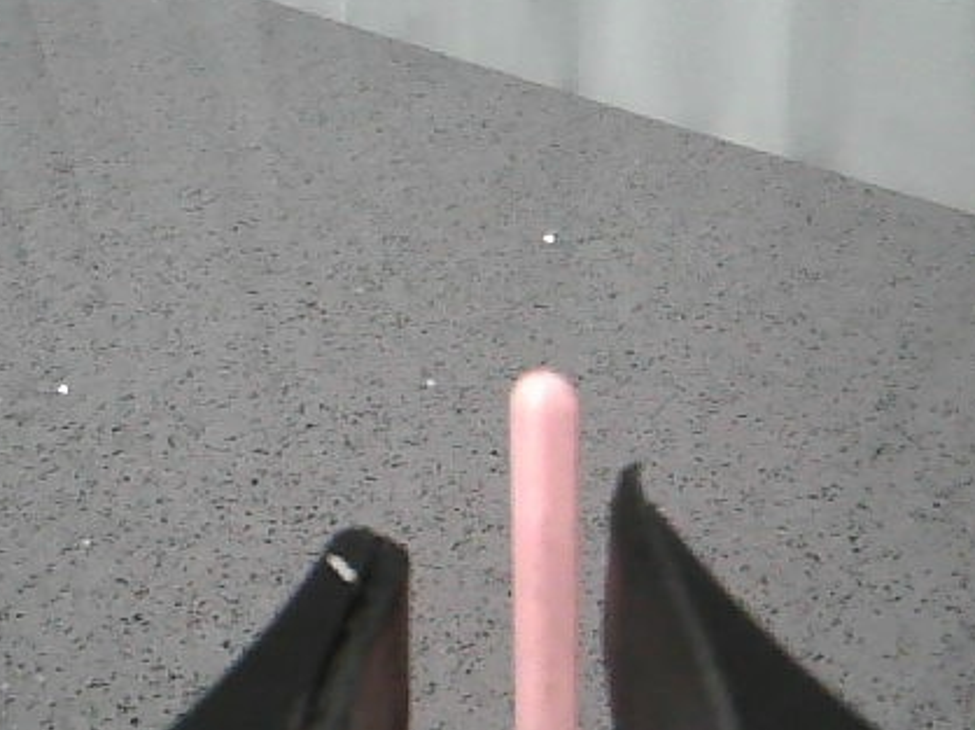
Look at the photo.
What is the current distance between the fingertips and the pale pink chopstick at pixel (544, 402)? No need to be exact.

3 centimetres

